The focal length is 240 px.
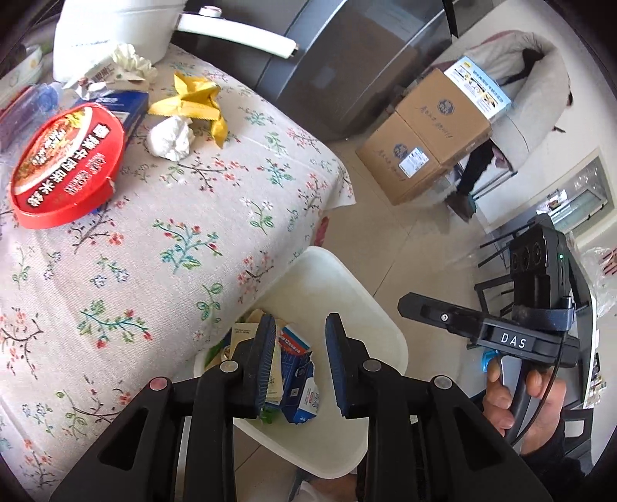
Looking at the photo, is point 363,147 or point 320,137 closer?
point 320,137

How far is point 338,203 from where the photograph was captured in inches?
14.11

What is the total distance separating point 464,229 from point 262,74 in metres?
1.912

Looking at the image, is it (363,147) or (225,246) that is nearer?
(225,246)

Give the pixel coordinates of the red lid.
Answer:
(66, 162)

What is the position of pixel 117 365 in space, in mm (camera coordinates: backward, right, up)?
(-102, -113, -64)

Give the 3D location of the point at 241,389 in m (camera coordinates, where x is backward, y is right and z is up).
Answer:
(-0.068, -0.020, -0.043)

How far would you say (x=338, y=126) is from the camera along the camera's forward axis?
82.6 cm

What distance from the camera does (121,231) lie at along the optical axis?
0.449ft

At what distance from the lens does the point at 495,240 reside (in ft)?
5.386

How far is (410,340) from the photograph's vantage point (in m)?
0.748

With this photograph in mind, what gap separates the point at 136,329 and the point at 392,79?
1077 millimetres

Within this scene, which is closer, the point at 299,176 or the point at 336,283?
the point at 299,176

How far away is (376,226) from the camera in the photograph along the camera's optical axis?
0.908 meters

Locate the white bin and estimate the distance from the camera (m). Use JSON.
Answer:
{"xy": [359, 309], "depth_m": 0.320}

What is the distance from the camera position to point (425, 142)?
0.801 metres

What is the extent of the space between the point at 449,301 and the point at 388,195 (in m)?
0.606

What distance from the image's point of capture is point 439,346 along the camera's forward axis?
0.817 metres

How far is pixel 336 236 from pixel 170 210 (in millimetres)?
631
